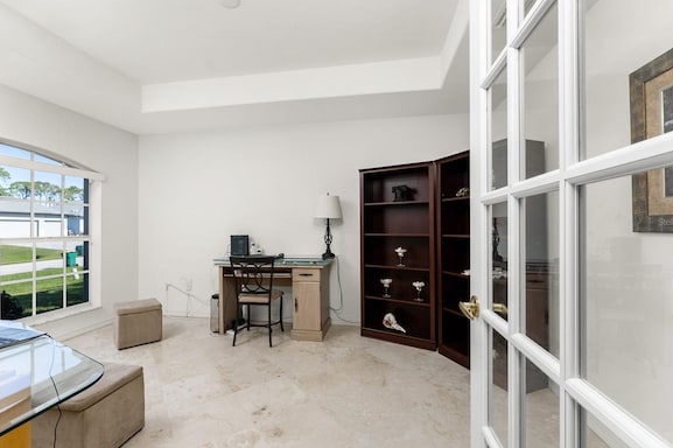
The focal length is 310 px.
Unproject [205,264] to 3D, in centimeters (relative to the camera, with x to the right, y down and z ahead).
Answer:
(-181, 55, 425)

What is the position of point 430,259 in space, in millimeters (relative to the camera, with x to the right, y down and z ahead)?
(948, 355, 3179)

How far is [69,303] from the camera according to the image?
3.57 meters

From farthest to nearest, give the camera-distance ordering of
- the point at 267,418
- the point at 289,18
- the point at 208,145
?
the point at 208,145, the point at 289,18, the point at 267,418

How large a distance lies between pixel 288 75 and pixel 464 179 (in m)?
2.11

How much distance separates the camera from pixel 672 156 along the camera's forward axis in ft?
1.15

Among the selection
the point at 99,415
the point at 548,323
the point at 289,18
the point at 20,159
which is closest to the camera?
the point at 548,323

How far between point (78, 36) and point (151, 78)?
78 cm

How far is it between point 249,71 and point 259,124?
2.74 feet

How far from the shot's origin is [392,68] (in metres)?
3.09

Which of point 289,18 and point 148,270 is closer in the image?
point 289,18

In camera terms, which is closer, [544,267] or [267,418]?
[544,267]

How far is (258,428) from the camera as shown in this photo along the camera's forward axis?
188 centimetres

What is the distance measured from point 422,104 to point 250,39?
188 centimetres

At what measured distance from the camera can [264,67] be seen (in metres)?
3.14

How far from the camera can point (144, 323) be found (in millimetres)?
3184

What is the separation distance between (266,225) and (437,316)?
2.35 metres

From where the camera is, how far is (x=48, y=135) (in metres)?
3.18

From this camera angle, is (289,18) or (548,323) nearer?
(548,323)

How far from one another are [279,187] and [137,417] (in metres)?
2.84

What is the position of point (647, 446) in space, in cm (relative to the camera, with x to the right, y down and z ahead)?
(38, 27, 39)

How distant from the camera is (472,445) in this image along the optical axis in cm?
98

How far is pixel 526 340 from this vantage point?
2.18 ft
